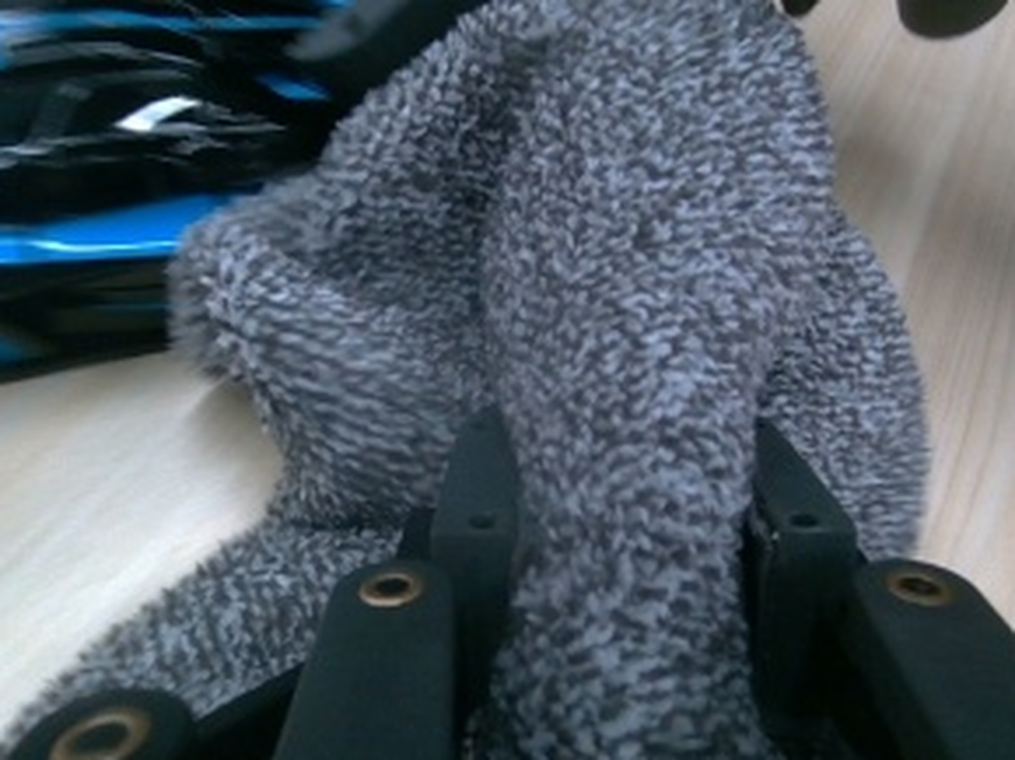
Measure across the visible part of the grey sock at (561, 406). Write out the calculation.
Physical size ≈ 9.8 cm
Endpoints: (173, 318), (921, 488)
Size in the image = sqrt((921 - 173)^2 + (488 - 318)^2) = 767 px
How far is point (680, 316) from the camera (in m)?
0.074
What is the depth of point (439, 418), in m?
0.094
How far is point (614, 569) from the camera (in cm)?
6.4
